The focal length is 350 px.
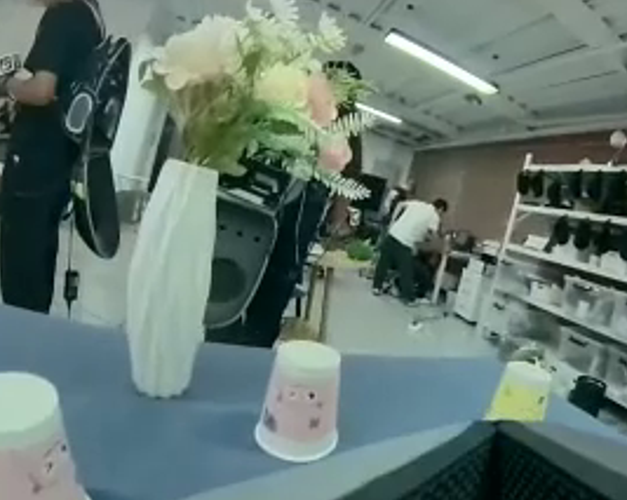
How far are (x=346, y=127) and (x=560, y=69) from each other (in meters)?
3.637

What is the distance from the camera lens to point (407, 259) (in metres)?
4.051

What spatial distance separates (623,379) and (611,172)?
163.7 cm

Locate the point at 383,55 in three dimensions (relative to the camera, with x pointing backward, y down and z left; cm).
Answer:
(-408.9, -239.7, -69.3)

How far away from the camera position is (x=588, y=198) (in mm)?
2269

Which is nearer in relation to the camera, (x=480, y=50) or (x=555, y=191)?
(x=555, y=191)

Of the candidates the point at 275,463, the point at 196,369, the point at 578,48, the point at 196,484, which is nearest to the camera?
the point at 196,484

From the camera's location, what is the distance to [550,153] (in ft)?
11.228

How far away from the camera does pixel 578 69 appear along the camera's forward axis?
2493 mm

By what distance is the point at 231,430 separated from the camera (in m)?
0.325

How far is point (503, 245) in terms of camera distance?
3.117m

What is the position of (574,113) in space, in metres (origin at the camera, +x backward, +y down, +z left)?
(-3.179, -1.678, -2.849)

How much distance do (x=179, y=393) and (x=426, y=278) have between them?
4.145 m

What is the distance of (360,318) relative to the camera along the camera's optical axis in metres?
3.352

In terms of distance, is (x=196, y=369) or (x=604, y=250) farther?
(x=604, y=250)

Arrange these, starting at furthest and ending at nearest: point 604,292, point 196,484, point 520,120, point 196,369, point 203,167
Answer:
1. point 520,120
2. point 604,292
3. point 196,369
4. point 203,167
5. point 196,484

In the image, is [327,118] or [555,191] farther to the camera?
[555,191]

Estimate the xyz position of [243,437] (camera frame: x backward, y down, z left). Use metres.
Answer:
(-0.317, 0.161, 0.071)

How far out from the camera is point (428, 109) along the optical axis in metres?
5.152

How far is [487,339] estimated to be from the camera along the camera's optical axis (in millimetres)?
3183

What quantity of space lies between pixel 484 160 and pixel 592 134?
5.902 ft

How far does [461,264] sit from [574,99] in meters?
2.497

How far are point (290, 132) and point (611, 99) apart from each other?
4071mm
